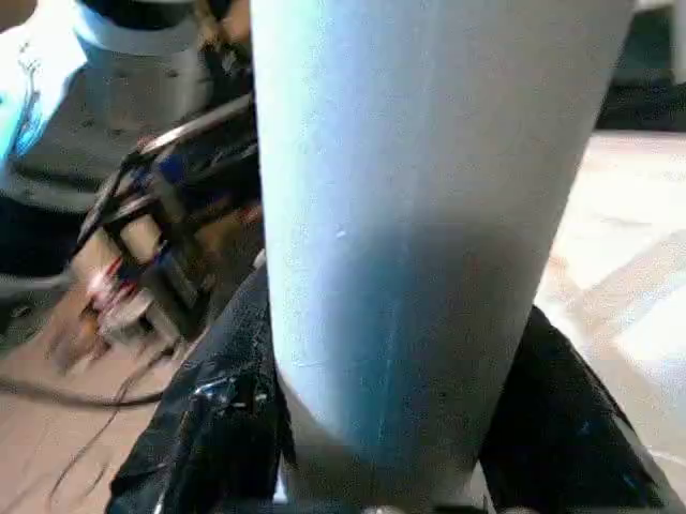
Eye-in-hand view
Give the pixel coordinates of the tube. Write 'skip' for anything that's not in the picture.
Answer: 429,214
